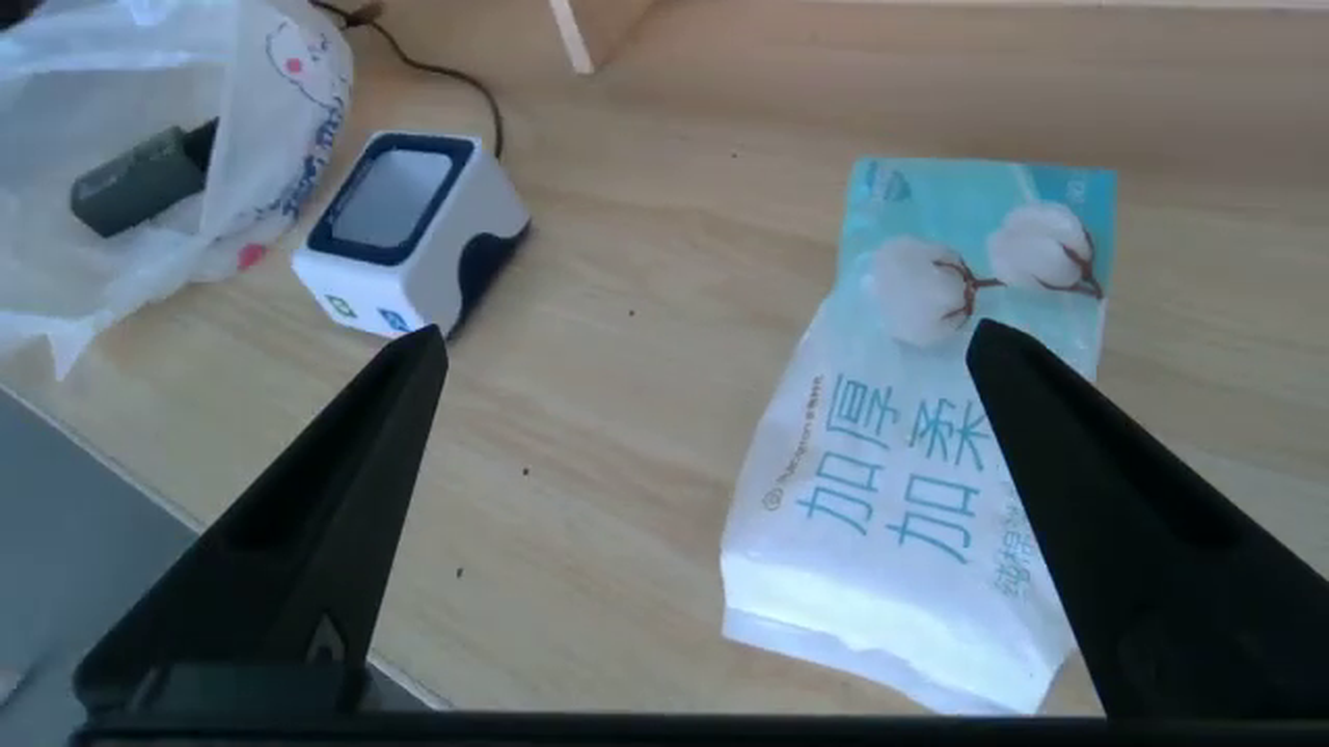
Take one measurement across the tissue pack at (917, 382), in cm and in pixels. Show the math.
Real span ~ 21.0 cm
Edges: (888, 685), (940, 160)
Span in pixels = sqrt((940 - 888)**2 + (685 - 160)**2) = 528 px
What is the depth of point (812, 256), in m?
0.347
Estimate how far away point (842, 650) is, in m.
0.229
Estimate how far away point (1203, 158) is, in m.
0.315
